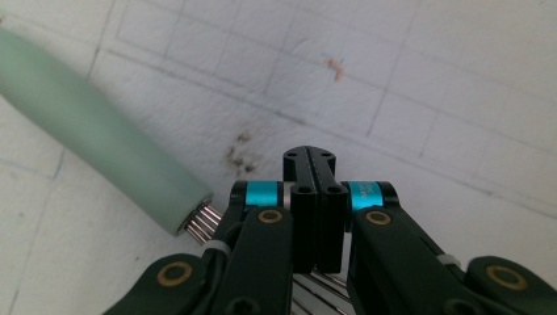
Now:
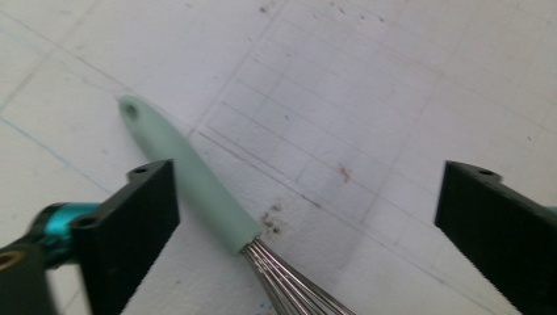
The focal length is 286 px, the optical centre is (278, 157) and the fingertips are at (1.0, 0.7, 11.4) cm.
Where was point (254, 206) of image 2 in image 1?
[212, 140]
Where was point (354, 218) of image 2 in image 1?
[356, 130]
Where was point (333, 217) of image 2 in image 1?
[325, 134]
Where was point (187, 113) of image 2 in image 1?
[83, 24]
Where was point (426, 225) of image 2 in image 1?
[462, 119]
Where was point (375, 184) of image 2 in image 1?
[380, 74]
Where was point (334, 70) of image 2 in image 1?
out of view
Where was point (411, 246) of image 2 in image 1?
[443, 153]
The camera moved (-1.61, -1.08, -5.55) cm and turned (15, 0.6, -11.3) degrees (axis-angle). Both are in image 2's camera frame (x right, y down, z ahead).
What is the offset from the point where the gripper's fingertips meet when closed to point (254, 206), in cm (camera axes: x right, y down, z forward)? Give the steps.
Match in image 1: (212, 140)
Lens distortion: small
With the camera's turn undone = (212, 140) rotated by (-15, -0.6, 11.3) degrees = (205, 202)
Disparity in x = 205 - 254 = -49 px
Pixels from centre = 205 - 278 = -73 px
Depth = (focal length * move right - pixels from centre * move ahead) / disparity = (286 * (-1.61) - (-73) * (-5.55)) / (-49) = (-460.46 - 405.15) / (-49) = -865.61 / (-49) = 17.7 cm
Right of the camera = (x - centre x) * depth / focal length = (254 - 278) * 17.7 / 286 = -1.5 cm
Down from the camera = (y - centre y) * depth / focal length = (206 - 157) * 17.7 / 286 = 3.0 cm
From the fingertips = (right, down, depth) - fingertips = (-1.5, 3.0, 17.7) - (1.0, 0.7, 11.4) = (-2.5, 2.3, 6.3) cm
Is that point where the fingertips would close? no
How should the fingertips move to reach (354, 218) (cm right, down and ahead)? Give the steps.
Match in image 1: (356, 130)
Lens distortion: small
With the camera's turn undone = (356, 130) rotated by (-15, -0.6, 11.3) degrees = (350, 221)
Disparity in x = 350 - 354 = -4 px, too small to triangulate
Depth by eye ≈ 17.3 cm
Right of the camera = (x - centre x) * depth / focal length = (354 - 278) * 17.3 / 286 = 4.6 cm
Down from the camera = (y - centre y) * depth / focal length = (218 - 157) * 17.3 / 286 = 3.7 cm
From the fingertips = (right, down, depth) - fingertips = (4.6, 3.7, 17.3) - (1.0, 0.7, 11.4) = (3.6, 3.0, 5.9) cm
Is that point where the fingertips would close? no
